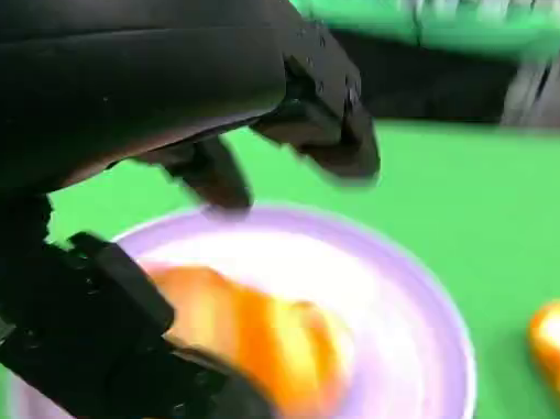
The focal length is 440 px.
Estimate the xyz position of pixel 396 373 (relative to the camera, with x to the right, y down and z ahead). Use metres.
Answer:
(0.055, 0.078, 0.200)

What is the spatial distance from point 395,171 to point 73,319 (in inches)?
13.85

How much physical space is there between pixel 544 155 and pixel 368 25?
0.398 m

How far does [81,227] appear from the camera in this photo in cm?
29.8

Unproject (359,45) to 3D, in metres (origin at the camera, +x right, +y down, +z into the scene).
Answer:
(0.137, -0.284, 0.751)

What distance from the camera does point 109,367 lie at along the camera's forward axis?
9.5cm

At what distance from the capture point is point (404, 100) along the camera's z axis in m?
0.780

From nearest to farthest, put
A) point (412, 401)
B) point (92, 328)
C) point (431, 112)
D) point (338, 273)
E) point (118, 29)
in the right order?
point (118, 29) < point (92, 328) < point (412, 401) < point (338, 273) < point (431, 112)

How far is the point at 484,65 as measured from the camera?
739mm

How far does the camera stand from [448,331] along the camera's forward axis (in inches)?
8.13

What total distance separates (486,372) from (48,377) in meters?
0.199

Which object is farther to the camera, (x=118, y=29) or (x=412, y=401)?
(x=412, y=401)

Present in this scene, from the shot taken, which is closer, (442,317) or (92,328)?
(92,328)

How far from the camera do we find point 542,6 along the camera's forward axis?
78.9 cm

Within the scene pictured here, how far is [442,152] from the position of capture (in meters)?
0.447

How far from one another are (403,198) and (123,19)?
0.320m

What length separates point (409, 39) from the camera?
2.409 ft

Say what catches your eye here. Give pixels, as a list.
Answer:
- bread (255,337)
